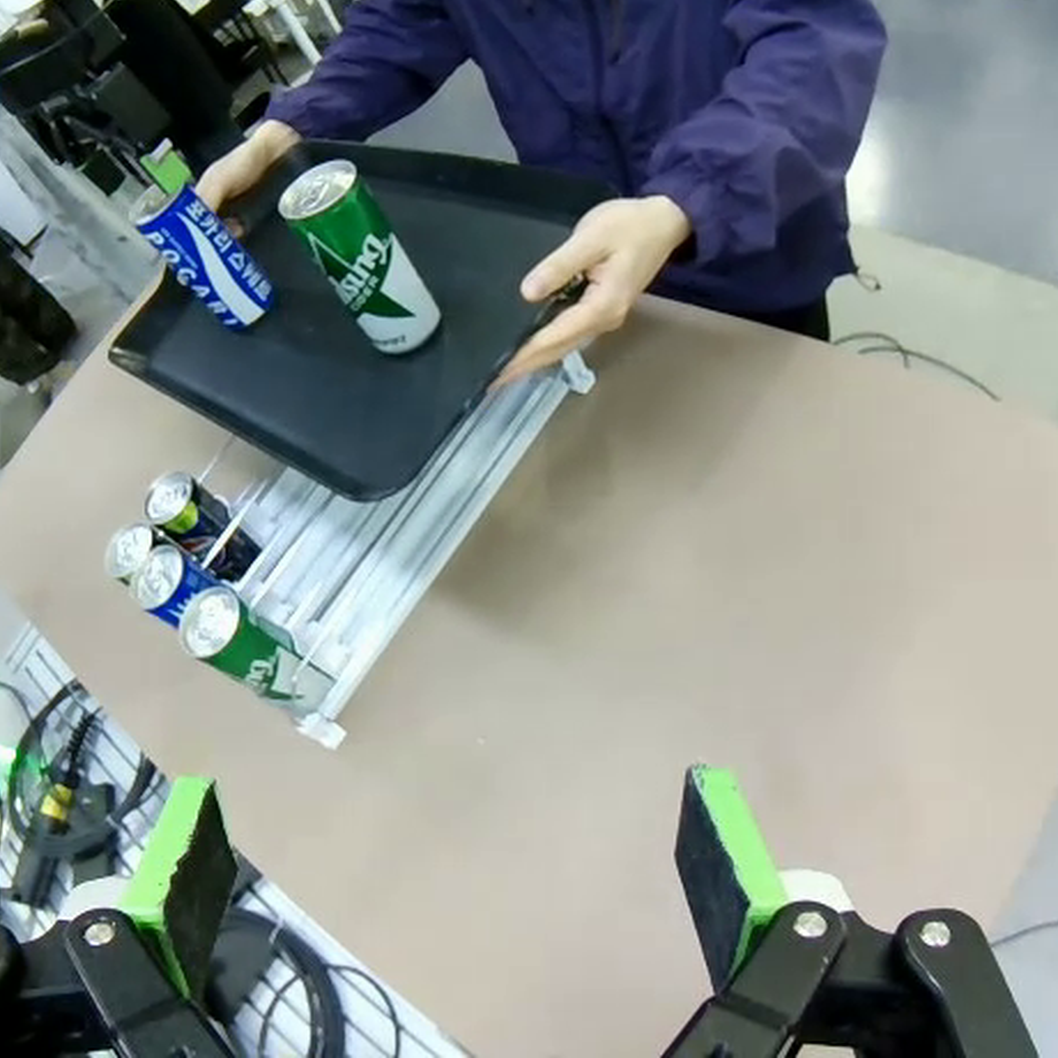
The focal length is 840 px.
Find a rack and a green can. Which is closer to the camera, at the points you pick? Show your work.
Rack: pixel (341, 573), depth ≈ 70.6 cm
Green can: pixel (224, 633), depth ≈ 54.4 cm
Compare the depths: 54.4 < 70.6
Closer to the camera: green can
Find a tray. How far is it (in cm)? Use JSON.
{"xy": [300, 385], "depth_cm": 59.9}
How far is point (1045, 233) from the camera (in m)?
1.602
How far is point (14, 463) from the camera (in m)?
1.031
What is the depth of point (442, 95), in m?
2.805
